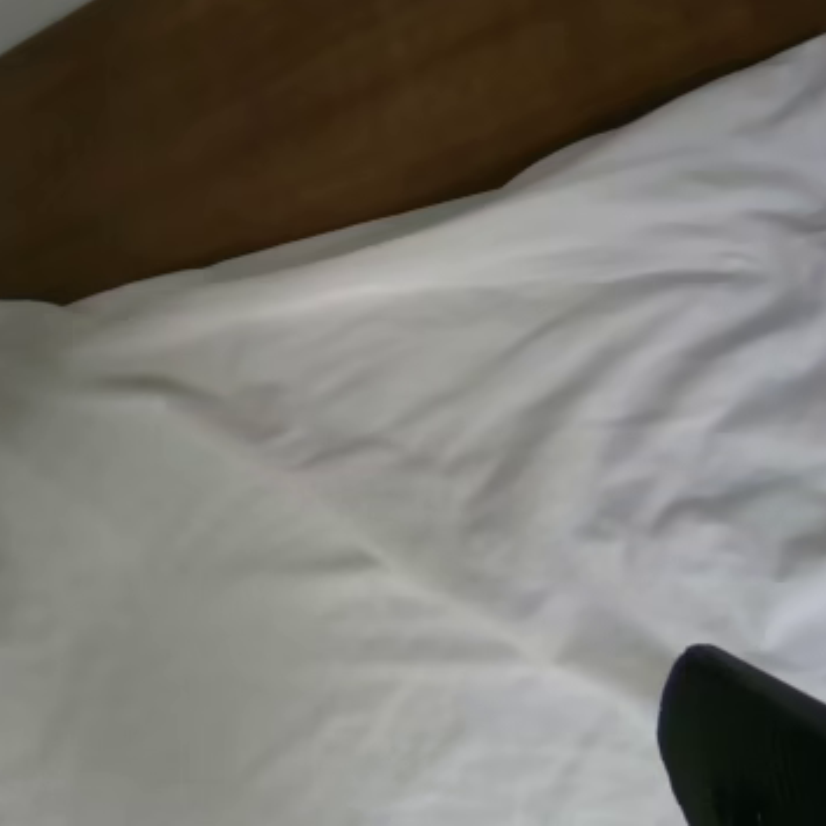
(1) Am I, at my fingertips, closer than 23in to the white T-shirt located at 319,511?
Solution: yes
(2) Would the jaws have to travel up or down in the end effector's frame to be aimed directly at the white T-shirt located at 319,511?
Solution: down
